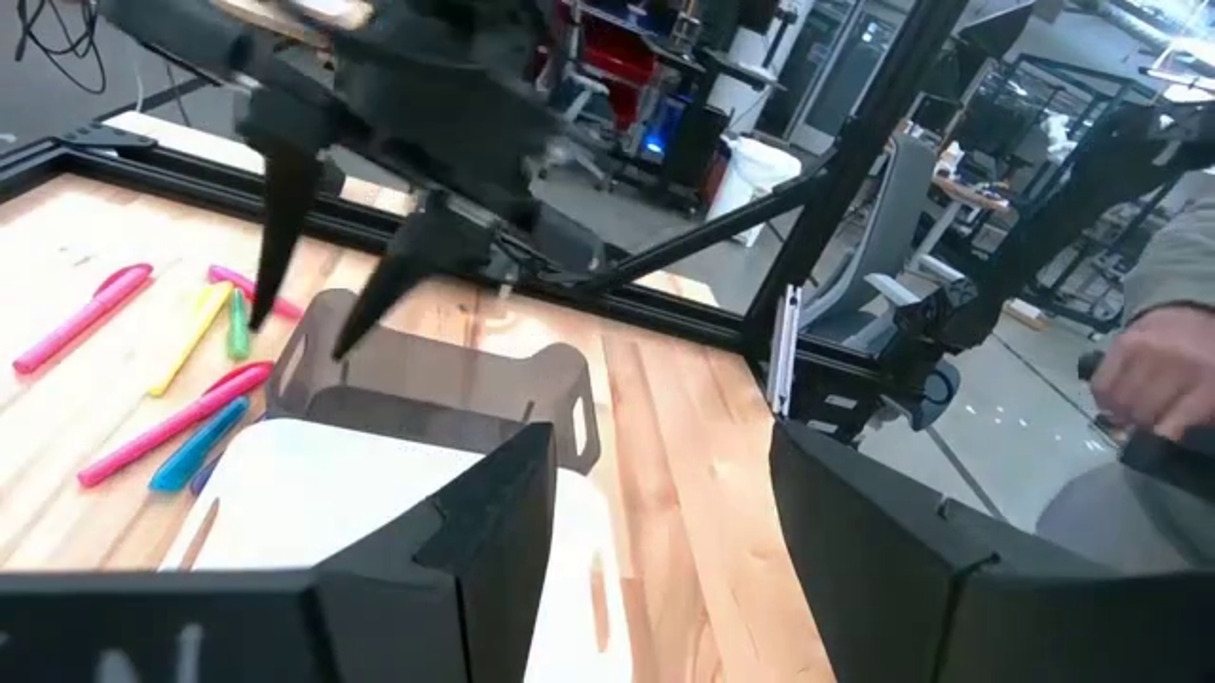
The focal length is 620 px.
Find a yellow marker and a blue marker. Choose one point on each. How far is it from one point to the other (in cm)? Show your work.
Yellow marker: pixel (213, 296), depth ≈ 49.4 cm
Blue marker: pixel (183, 463), depth ≈ 35.7 cm
Difference across the image ≈ 13.1 cm
Depth difference = 49.4 - 35.7 = 13.7 cm
Straight-line distance = √(difference across the image² + depth difference²) = √(13.1² + 13.7²) = 19.0 cm
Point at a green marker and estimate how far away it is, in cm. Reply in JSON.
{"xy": [242, 350], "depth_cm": 45.5}
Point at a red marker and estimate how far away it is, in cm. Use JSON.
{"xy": [124, 283], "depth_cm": 46.3}
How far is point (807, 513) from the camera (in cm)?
9.1
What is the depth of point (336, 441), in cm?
32.4
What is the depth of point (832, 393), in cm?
80.6
